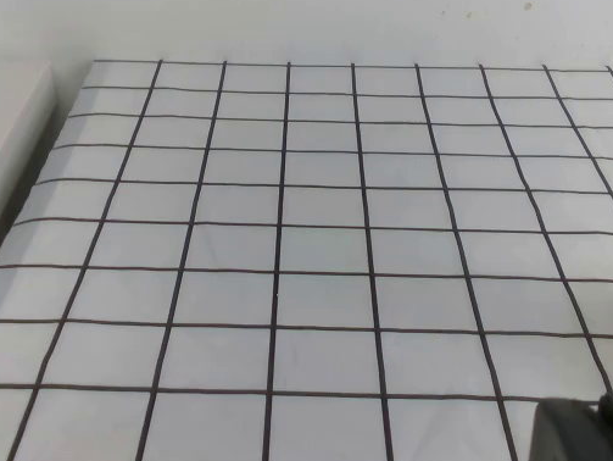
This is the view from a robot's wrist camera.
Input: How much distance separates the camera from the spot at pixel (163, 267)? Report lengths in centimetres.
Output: 43.8 centimetres.
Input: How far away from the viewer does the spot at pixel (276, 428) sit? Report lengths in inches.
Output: 13.8 inches.
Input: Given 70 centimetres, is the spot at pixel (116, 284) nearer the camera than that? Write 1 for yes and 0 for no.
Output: 1
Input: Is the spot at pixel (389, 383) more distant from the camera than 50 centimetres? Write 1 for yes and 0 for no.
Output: 0
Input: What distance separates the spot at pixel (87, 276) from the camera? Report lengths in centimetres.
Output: 42.8 centimetres.
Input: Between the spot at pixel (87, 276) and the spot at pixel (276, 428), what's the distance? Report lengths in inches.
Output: 6.0 inches.
